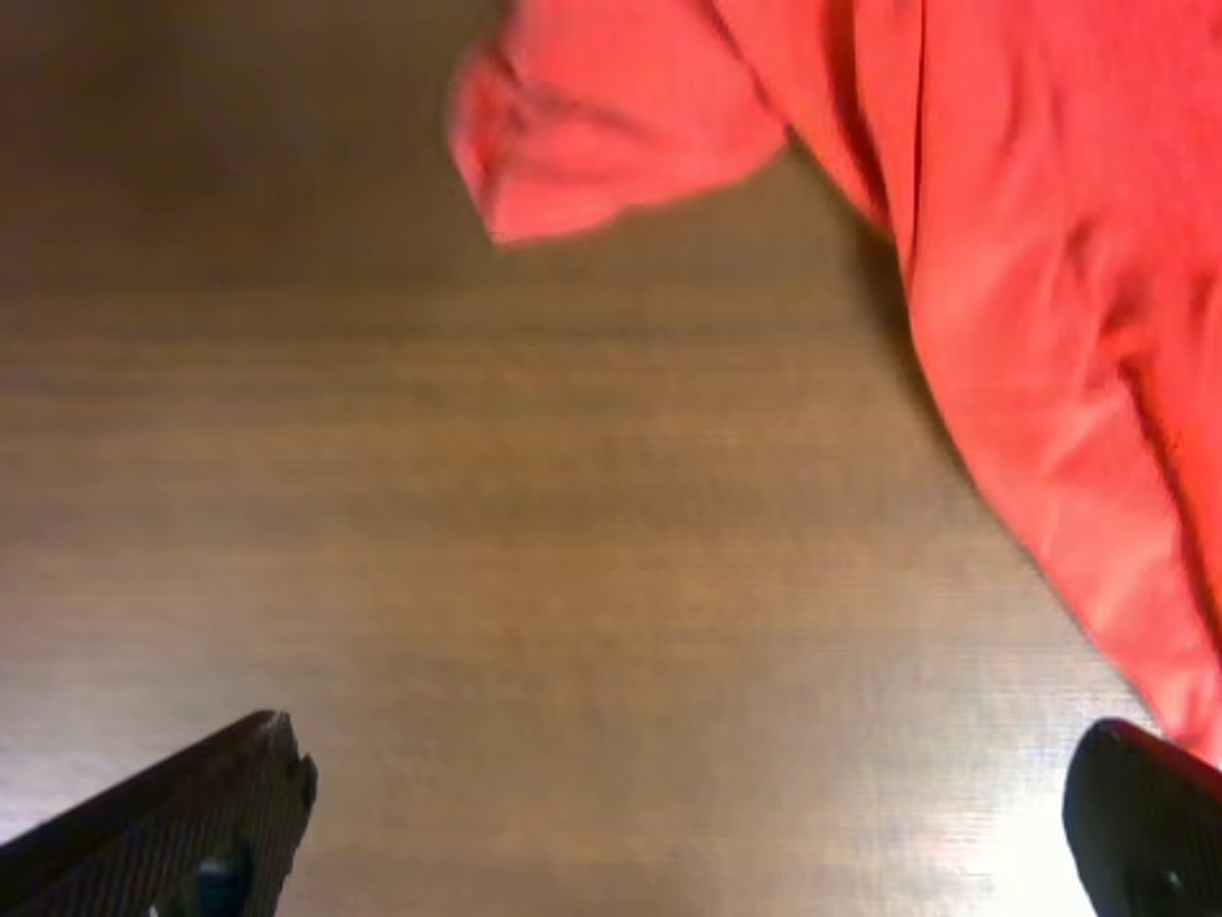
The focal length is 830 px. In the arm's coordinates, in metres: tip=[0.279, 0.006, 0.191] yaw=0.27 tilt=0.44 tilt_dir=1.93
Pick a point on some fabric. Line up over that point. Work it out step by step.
Fabric: pixel (1182, 182)
Spot straight below the gripper: (713, 560)
Gap right in the image ≈ 0.162 m
Gap up in the image ≈ 0.133 m
Image right, in the arm's axes = (cos(yaw), sin(yaw)) = (cos(0.27), sin(0.27)) = (0.964, 0.267)
Image up, in the arm's axes = (-sin(yaw), cos(yaw)) = (-0.267, 0.964)
Move = gap right · image right + gap up · image up = 0.162 · (0.964, 0.267) + 0.133 · (-0.267, 0.964) = (0.121, 0.171) m
Goal = tip + move = (0.279, 0.006) + (0.121, 0.171) = (0.400, 0.177) m
Distance to move = √(0.121² + 0.171²) = 0.209 m
Lined up to begin with (within 0.02 m)? 0.209 ≥ 0.02, so no
